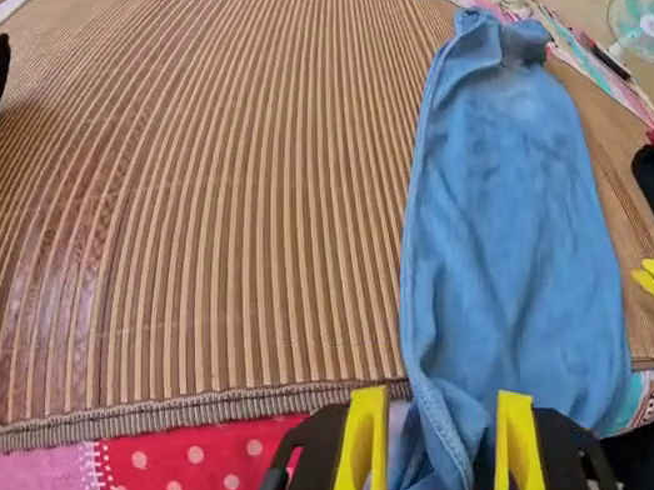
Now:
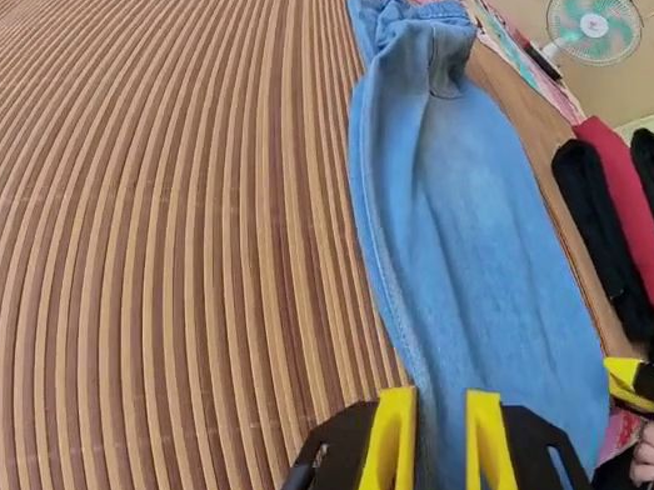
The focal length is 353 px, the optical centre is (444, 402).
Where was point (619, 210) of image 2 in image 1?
out of view
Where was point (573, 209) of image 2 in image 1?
[652, 205]
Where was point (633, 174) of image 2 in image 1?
out of view
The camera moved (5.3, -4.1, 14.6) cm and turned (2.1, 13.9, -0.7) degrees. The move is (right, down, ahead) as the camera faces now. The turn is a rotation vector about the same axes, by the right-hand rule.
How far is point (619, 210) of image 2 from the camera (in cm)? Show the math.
In image 1: out of view, so can't triangulate
Depth by eye ~ 49.6 cm
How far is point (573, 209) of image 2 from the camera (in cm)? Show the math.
In image 1: (652, 205)
Lens distortion: too large to triangulate
Depth by eye ~ 53.0 cm
